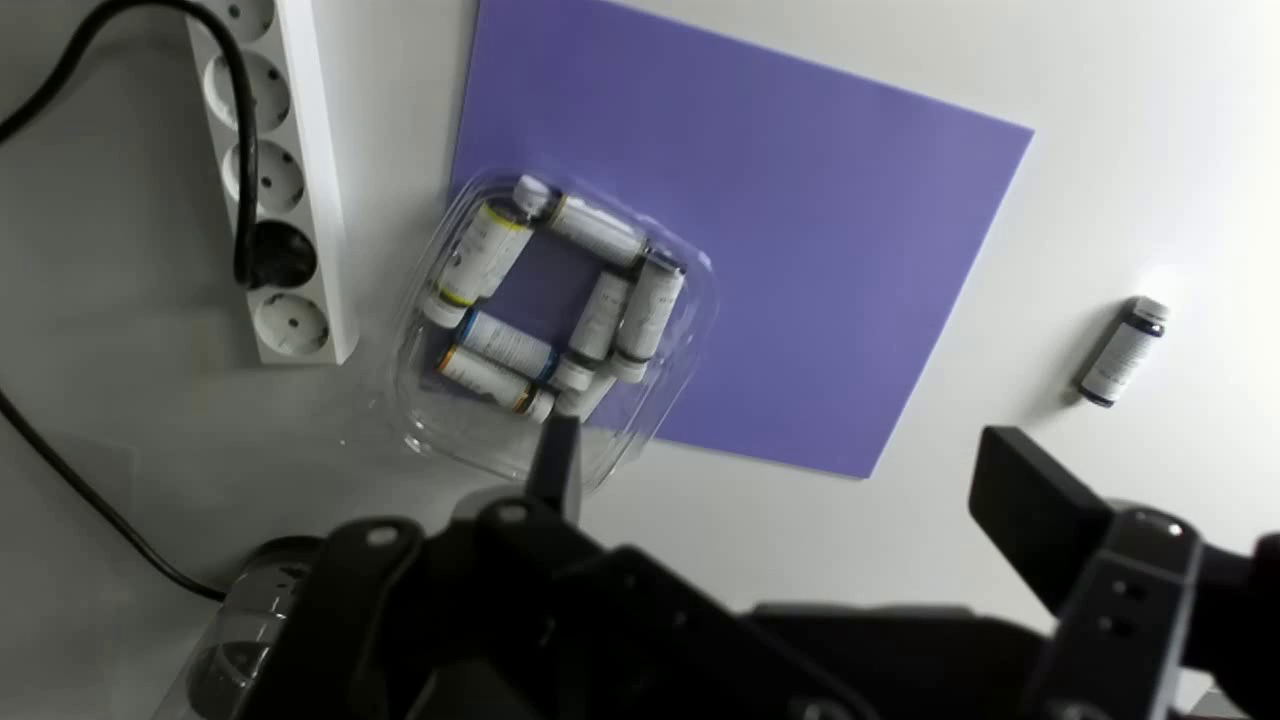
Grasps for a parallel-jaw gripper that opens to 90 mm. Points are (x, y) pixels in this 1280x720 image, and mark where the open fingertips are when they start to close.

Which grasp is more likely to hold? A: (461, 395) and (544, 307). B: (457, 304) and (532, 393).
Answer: A

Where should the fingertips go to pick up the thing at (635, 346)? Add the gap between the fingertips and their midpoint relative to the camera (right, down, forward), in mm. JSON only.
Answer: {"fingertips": [[558, 316], [656, 360]], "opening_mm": 68, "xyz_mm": [-22, -15, 457]}

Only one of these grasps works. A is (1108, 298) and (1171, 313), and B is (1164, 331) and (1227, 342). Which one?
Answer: A

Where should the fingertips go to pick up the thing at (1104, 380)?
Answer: [[1077, 400], [1149, 284]]

